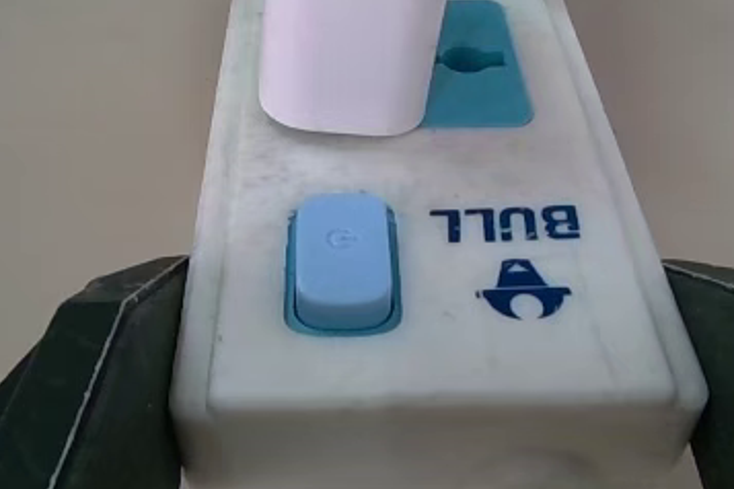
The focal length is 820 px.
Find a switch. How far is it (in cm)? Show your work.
Location: (336, 266)
Edges: (286, 264), (397, 264)
Span in pixels = 397 - 286 = 111 px
Physical span ≈ 1.2 cm
Depth = focal length × physical span / span in pixels = 820 × 1.2 / 111 = 8.9 cm
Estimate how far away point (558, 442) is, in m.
0.083
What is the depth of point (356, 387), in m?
0.081
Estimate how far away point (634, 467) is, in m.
0.085
